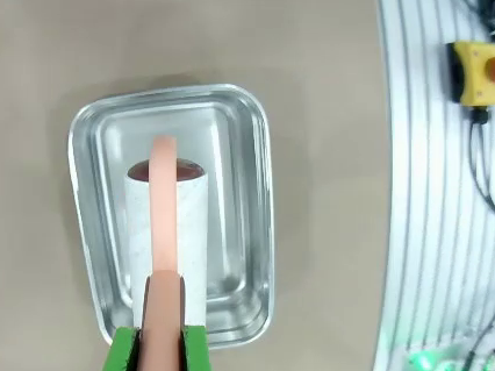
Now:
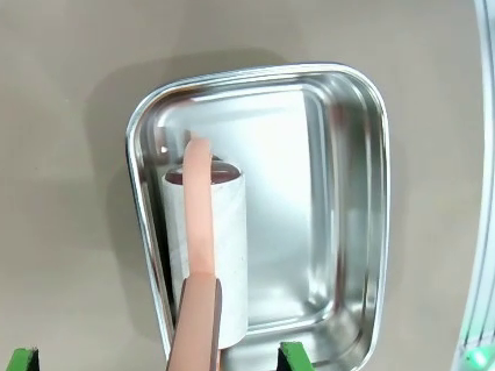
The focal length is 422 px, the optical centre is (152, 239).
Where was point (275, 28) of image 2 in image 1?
[194, 59]
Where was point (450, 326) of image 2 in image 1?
[365, 316]
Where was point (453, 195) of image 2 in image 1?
[357, 197]
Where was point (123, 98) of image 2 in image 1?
[75, 112]
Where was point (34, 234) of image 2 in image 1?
[3, 217]
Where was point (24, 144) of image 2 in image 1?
out of view
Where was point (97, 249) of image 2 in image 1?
[51, 231]
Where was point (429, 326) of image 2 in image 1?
[343, 314]
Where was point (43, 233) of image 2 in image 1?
[10, 216]
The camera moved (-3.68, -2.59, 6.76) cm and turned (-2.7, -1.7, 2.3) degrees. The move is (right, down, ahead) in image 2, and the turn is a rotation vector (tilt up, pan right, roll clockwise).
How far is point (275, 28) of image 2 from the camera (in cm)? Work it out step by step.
Same point in image 1: (194, 59)
Lens distortion: too large to triangulate
Depth by eye ≈ 21.3 cm
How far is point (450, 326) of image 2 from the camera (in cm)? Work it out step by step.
Same point in image 1: (365, 316)
Lens distortion: too large to triangulate
Depth by eye ≈ 28.6 cm
